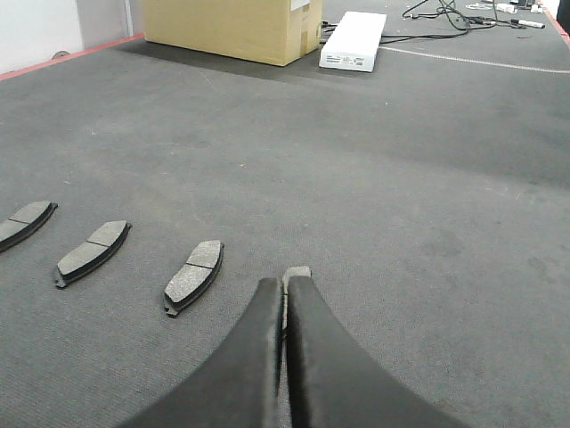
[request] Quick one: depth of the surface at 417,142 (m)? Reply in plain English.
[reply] The surface at 417,142 is at a depth of 0.795 meters.
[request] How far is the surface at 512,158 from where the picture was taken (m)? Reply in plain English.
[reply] In camera coordinates, the surface at 512,158 has a depth of 0.755 meters.
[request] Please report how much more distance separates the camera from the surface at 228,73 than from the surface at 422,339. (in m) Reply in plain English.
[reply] The surface at 228,73 sits deeper in the scene than the surface at 422,339, by 0.671 meters.
